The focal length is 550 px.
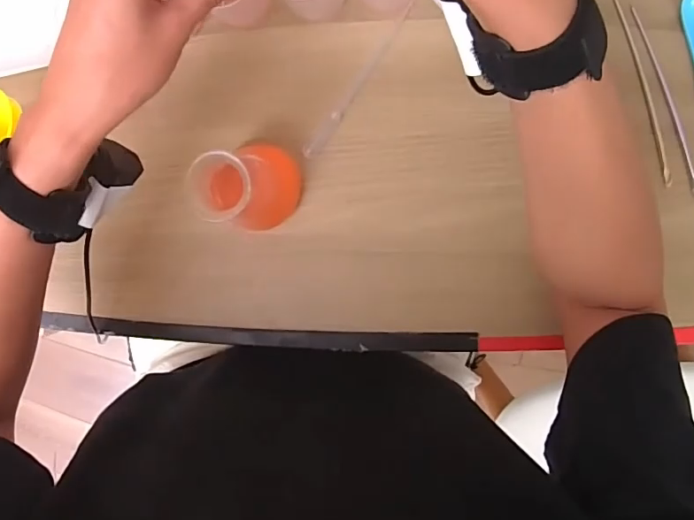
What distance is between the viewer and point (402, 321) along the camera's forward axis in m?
0.42

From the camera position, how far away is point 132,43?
22.8 cm

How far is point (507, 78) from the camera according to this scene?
0.721 ft

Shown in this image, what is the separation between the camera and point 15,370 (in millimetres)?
304

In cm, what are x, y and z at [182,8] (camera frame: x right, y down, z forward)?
(-7.8, -12.6, 24.3)

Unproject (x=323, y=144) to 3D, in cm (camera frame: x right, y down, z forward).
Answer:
(-1.6, -8.6, 40.2)

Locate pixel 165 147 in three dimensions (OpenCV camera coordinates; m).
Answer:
(-0.143, -0.090, 0.409)

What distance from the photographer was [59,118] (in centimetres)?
22.8

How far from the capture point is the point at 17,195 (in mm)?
239

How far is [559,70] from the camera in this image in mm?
201

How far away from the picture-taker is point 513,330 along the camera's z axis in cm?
41.5

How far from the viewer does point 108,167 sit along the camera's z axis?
0.29 meters

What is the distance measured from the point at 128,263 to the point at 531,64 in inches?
13.62
